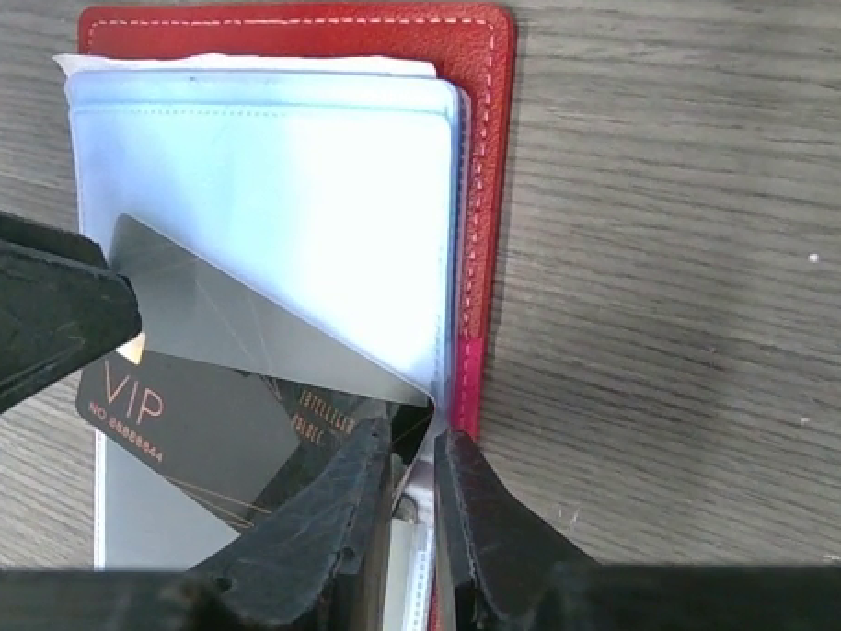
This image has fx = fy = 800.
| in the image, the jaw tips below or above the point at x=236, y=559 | above |
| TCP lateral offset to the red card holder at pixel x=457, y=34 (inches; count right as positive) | +0.3 |
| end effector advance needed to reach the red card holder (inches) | 2.0 |
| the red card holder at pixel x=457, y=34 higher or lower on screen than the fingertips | higher |
